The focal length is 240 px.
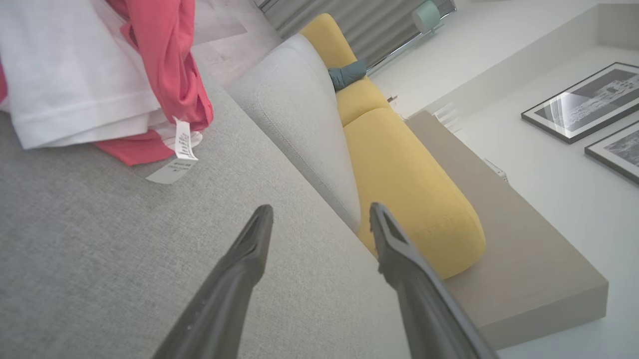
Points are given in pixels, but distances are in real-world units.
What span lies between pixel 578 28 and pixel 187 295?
258.5cm

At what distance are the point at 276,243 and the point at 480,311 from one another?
31.88 inches

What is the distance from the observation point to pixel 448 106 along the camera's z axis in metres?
1.87

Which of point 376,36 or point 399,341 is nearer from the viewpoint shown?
point 399,341

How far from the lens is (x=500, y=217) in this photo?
36.27 inches

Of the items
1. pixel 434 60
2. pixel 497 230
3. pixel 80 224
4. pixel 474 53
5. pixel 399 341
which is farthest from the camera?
pixel 434 60

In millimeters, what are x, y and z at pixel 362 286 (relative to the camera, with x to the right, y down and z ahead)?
(76, 172, 432)

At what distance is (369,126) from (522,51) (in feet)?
4.20

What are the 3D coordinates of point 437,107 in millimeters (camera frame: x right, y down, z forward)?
(912, -643, 1879)

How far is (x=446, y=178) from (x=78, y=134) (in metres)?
0.98

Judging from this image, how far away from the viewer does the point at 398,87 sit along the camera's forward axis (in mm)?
2437

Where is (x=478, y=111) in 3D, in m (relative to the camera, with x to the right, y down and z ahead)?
(1.201, -0.597, 1.820)

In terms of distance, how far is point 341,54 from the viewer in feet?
8.29

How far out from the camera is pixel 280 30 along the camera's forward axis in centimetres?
318.9

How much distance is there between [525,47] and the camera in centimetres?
163.9

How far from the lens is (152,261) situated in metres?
0.17

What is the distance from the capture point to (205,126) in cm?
22.0

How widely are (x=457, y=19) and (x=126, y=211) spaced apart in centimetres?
376.3

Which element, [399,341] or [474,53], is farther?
[474,53]

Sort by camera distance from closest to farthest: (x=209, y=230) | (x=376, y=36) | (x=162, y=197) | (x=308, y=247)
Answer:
(x=162, y=197) → (x=209, y=230) → (x=308, y=247) → (x=376, y=36)

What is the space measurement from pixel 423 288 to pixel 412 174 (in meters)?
0.94

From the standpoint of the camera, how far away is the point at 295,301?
0.27m

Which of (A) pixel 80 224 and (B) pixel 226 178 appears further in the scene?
(B) pixel 226 178
